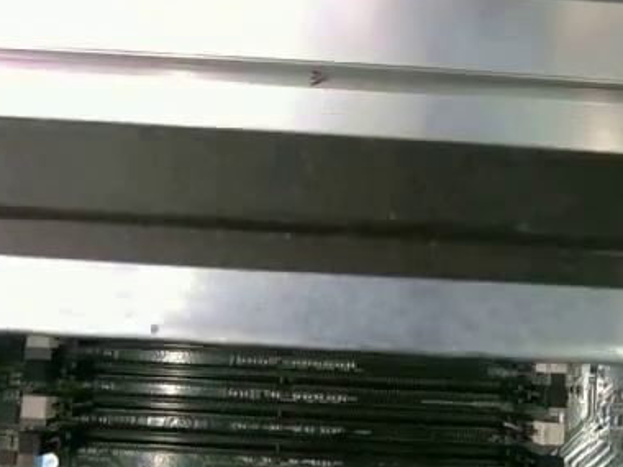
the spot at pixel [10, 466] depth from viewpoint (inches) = 8.0
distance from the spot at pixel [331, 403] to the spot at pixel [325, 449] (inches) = 0.6
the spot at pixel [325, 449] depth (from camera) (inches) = 7.7
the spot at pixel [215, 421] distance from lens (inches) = 7.9
